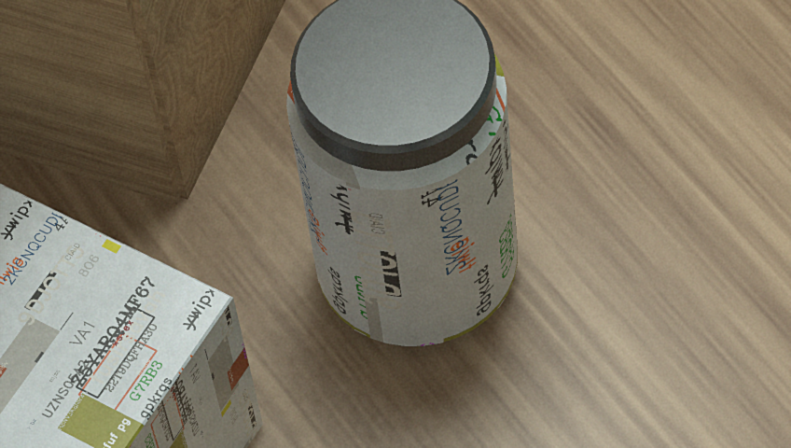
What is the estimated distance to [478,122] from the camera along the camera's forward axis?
100.0 centimetres

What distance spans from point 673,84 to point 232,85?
171 millimetres

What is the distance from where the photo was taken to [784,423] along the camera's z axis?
3.525 ft

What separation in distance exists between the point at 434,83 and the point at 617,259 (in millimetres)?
147

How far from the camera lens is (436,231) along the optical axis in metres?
1.029

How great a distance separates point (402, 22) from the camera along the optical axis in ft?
3.328

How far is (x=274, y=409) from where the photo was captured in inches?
42.99

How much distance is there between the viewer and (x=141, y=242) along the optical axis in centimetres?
113.4

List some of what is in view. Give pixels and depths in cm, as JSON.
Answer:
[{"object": "jar", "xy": [405, 166], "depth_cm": 99.7}]

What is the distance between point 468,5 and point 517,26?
22 millimetres

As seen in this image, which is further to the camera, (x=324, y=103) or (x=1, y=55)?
(x=1, y=55)

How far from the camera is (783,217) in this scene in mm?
1119

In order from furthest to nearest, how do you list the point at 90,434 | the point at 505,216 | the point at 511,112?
the point at 511,112 > the point at 505,216 > the point at 90,434

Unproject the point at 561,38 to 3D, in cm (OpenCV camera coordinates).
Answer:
(6.5, -7.3, 116.9)

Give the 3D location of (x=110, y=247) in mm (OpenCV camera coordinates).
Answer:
(-98, 8, 1023)

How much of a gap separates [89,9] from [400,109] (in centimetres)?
12.4

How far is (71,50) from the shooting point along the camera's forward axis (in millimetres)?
1072

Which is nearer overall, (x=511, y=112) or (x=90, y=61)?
(x=90, y=61)
